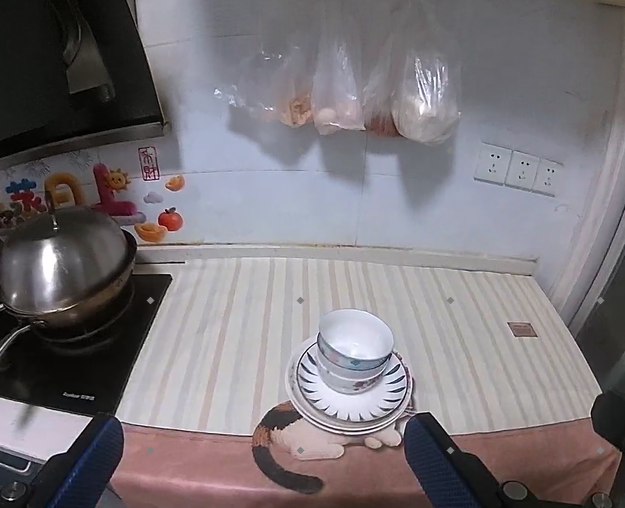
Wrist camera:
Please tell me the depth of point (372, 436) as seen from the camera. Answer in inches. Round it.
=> approx. 19 inches
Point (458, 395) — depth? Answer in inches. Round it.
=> approx. 22 inches
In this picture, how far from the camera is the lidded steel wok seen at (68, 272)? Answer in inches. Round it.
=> approx. 19 inches
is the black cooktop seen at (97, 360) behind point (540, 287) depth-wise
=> no
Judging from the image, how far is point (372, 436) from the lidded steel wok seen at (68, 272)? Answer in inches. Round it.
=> approx. 22 inches
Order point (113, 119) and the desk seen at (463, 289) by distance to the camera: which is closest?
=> point (113, 119)
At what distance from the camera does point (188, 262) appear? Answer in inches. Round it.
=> approx. 33 inches
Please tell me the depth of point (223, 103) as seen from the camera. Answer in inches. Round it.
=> approx. 26 inches
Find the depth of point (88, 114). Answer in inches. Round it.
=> approx. 22 inches
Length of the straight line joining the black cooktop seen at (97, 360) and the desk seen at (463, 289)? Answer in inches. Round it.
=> approx. 33 inches
